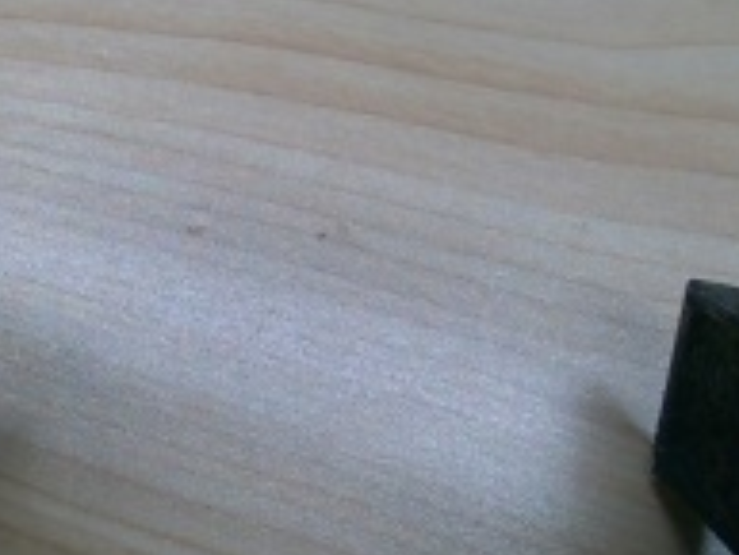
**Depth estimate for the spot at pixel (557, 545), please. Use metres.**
The spot at pixel (557, 545) sits about 0.099m away.

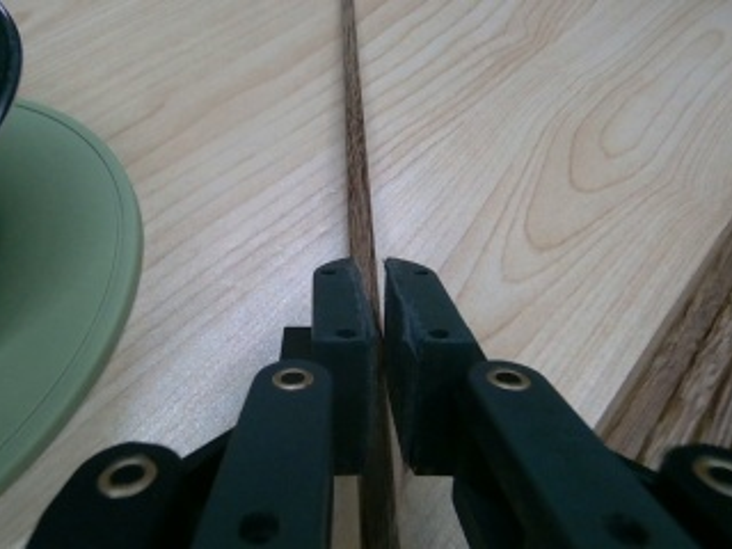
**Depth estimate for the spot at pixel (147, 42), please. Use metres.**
The spot at pixel (147, 42) sits about 0.191m away.

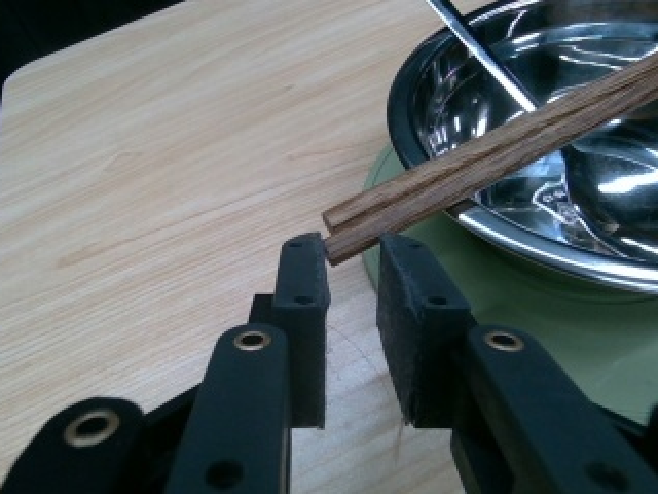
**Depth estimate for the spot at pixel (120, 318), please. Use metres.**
The spot at pixel (120, 318) sits about 0.174m away.

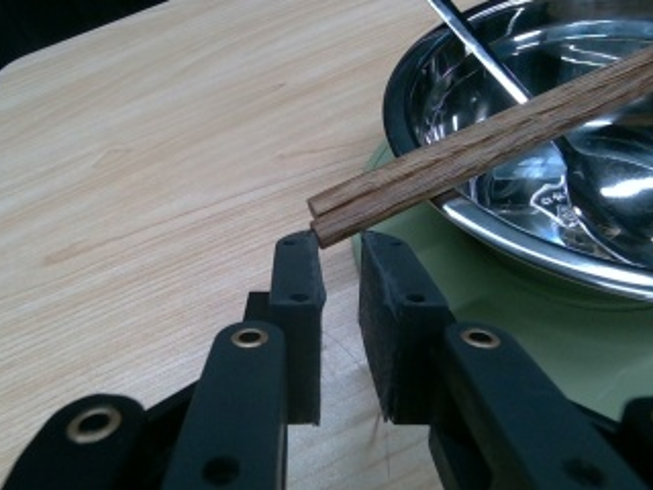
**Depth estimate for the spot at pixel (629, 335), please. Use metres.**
The spot at pixel (629, 335) sits about 0.133m away.

